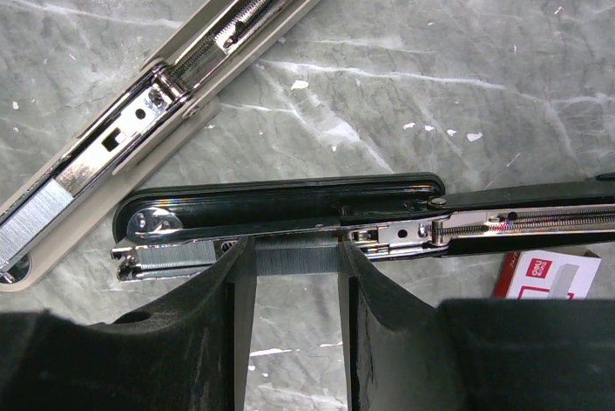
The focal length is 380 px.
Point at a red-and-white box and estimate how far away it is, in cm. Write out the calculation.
Pixel: (543, 275)
Opposite edges: (501, 274), (595, 274)
Size in the image = 595 - 501 = 94 px
Physical size ≈ 4.3 cm
Depth = focal length * physical size / size in the image = 380 * 4.3 / 94 = 17.4 cm
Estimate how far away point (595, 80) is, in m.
0.165
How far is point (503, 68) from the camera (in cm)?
16.4
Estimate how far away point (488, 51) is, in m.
0.162
